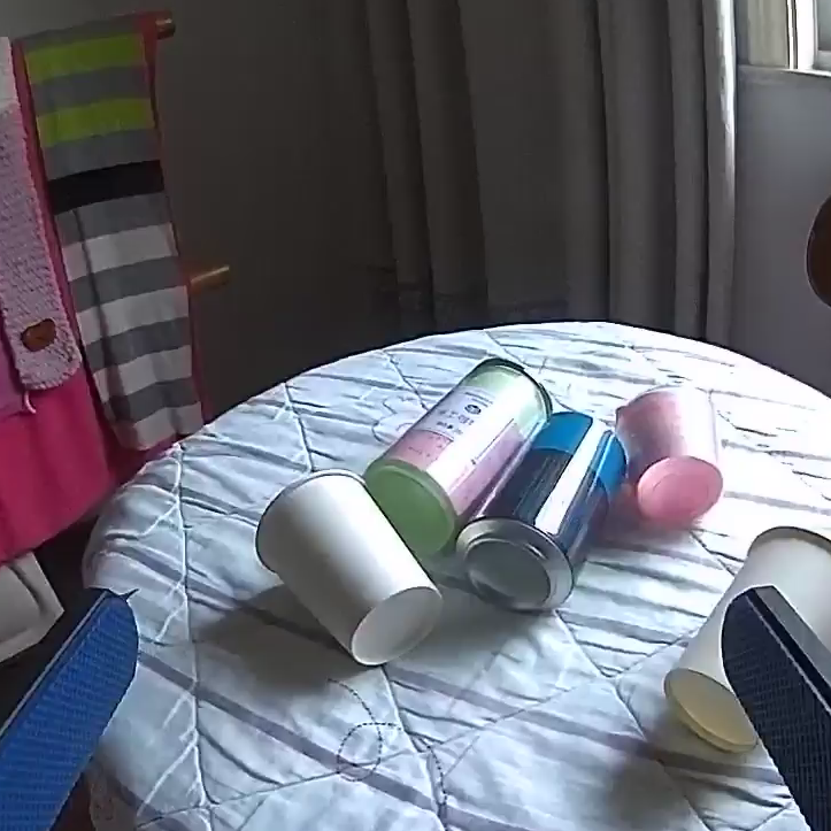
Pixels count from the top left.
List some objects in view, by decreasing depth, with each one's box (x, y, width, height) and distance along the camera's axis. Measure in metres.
pink cup: [615, 386, 109, 142], 0.404 m
green and pink can: [364, 359, 188, 200], 0.385 m
white paper cup: [256, 470, 185, 194], 0.348 m
blue metal can: [457, 411, 169, 200], 0.340 m

